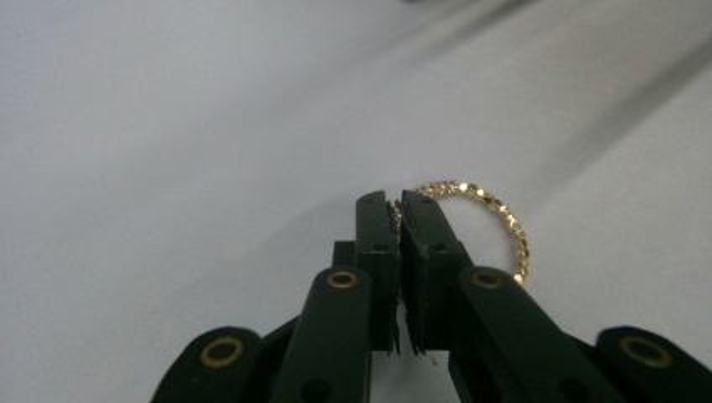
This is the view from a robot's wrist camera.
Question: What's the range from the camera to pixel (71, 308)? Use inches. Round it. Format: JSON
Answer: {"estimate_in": 4}

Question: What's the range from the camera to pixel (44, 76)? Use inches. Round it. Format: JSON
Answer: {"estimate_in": 6}

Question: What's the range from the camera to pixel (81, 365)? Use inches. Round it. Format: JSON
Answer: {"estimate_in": 4}

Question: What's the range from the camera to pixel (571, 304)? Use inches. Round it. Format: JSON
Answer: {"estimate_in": 4}

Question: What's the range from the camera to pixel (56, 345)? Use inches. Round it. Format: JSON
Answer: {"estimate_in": 4}

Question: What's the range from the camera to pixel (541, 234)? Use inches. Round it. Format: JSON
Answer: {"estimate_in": 5}

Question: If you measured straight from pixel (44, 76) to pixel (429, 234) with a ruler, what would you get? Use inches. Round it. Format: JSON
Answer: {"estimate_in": 6}

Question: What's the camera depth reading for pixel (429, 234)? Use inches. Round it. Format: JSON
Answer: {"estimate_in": 3}

